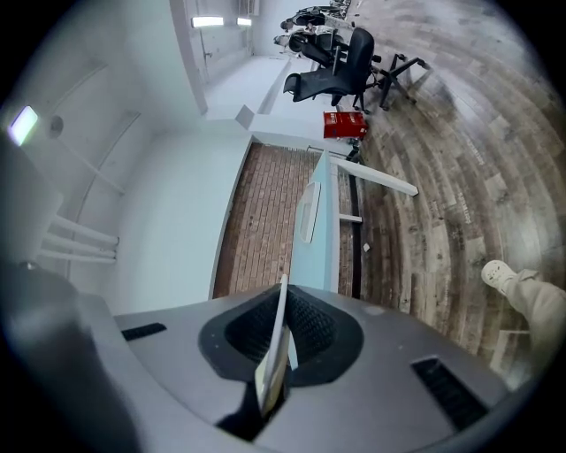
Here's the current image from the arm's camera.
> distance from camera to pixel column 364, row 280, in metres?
1.200 m
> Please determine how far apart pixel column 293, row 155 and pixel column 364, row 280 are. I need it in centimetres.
174.6 cm
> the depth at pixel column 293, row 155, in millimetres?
1684 mm
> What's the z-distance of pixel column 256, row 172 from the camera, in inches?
61.3 in
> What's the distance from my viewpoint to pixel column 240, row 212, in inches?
54.7 in
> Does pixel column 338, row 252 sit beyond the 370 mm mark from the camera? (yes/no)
yes
